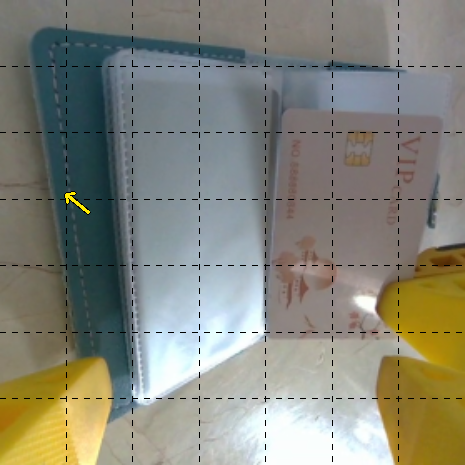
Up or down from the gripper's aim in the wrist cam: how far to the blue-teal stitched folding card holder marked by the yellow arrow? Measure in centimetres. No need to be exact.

up by 4 centimetres

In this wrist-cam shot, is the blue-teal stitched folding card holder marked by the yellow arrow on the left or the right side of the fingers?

left

